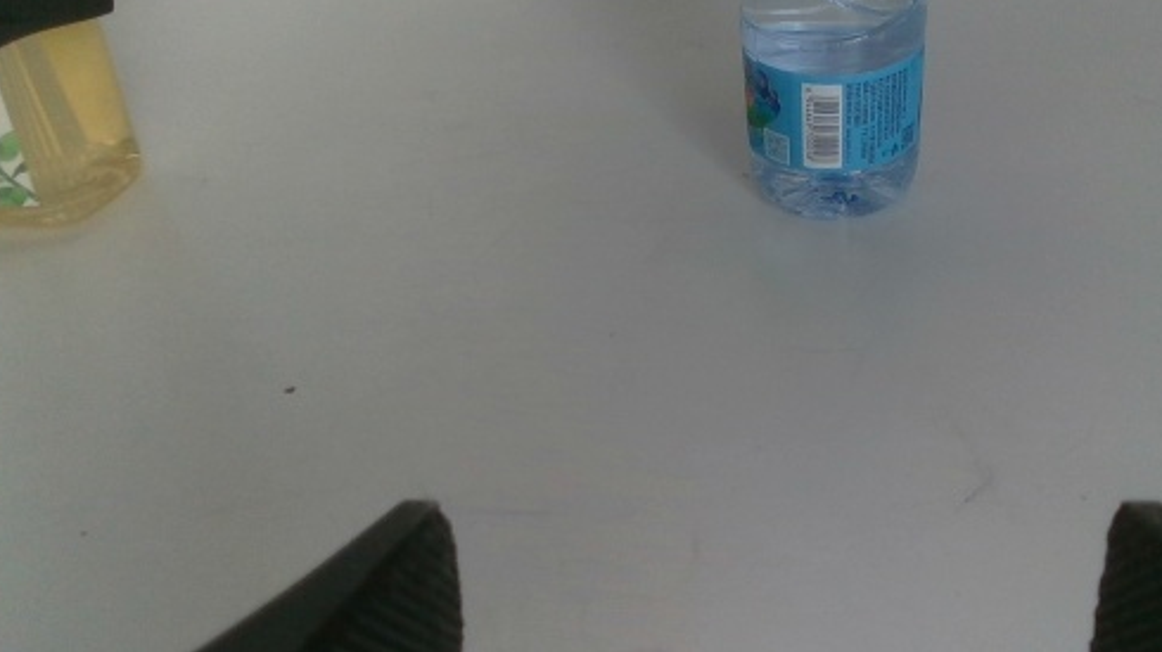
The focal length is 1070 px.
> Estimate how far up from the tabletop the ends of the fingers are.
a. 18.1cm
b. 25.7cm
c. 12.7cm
c.
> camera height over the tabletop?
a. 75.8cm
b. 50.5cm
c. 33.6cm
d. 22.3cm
d.
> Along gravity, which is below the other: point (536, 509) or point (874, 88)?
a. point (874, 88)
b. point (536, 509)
b.
